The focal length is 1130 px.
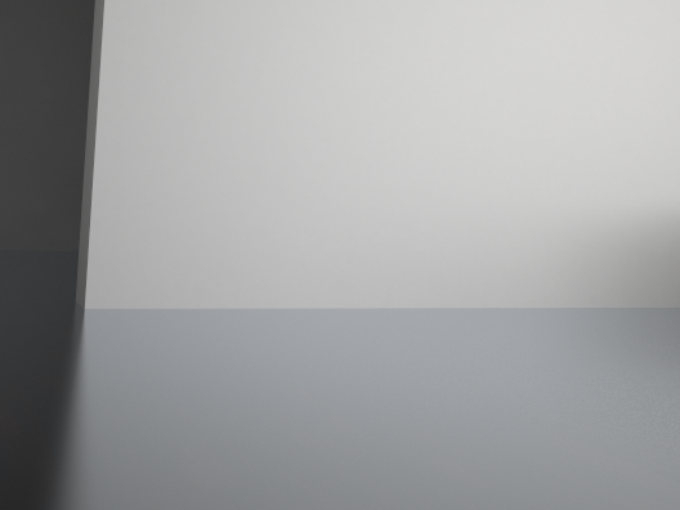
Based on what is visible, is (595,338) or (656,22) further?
(656,22)

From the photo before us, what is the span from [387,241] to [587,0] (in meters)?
1.71

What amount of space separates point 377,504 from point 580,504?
0.38 metres

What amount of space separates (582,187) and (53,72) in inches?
184

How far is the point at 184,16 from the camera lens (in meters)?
5.19

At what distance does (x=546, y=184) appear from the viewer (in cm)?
587

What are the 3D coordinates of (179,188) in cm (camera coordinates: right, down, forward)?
(-72, -31, 525)

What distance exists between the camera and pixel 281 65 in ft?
17.6

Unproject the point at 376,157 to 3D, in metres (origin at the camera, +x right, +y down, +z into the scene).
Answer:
(0.18, -0.48, 5.55)

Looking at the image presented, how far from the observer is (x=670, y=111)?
6.10 m

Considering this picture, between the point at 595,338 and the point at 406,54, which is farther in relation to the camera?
the point at 406,54

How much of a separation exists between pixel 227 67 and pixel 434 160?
3.72 feet

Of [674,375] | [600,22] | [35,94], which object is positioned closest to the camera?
[674,375]

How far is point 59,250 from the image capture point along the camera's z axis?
902cm

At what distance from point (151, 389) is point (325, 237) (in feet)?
7.64

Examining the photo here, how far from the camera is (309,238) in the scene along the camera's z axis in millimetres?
5463

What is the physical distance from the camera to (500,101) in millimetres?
5747

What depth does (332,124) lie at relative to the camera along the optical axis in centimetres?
546

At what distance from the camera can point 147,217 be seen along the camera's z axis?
5.21 meters

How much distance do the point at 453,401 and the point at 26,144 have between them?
6.41 meters

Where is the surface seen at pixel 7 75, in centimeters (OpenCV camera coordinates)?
(-250, -137, 879)

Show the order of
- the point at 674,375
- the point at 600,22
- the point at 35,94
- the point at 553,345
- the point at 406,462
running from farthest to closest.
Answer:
1. the point at 35,94
2. the point at 600,22
3. the point at 553,345
4. the point at 674,375
5. the point at 406,462

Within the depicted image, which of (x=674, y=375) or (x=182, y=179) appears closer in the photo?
(x=674, y=375)
